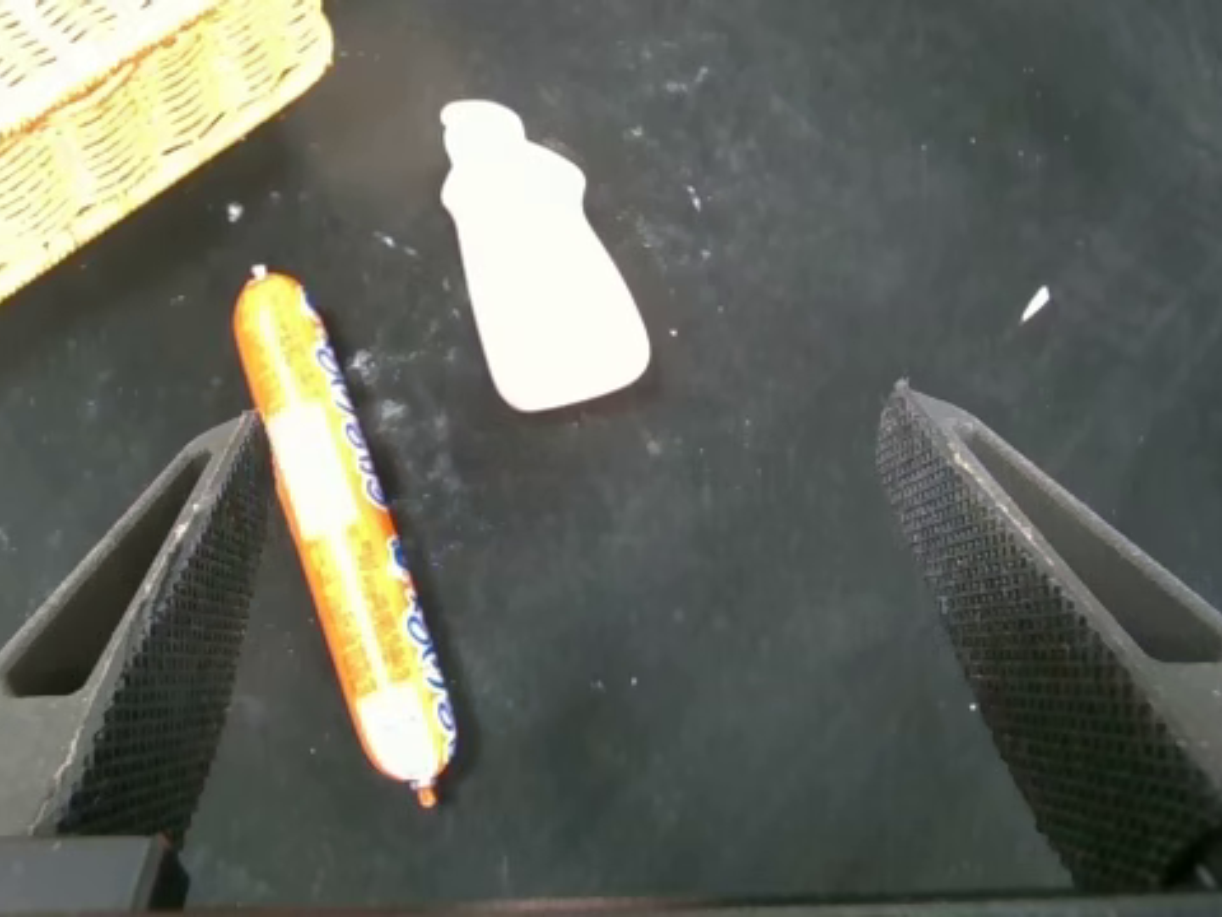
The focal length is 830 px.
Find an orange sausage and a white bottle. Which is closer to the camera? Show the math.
Orange sausage: at (329, 487), depth ≈ 24.7 cm
White bottle: at (556, 309), depth ≈ 27.6 cm
Depths: 24.7 < 27.6
Closer to the camera: orange sausage
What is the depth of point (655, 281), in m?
0.314
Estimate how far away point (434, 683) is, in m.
0.238
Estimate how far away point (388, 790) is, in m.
0.247
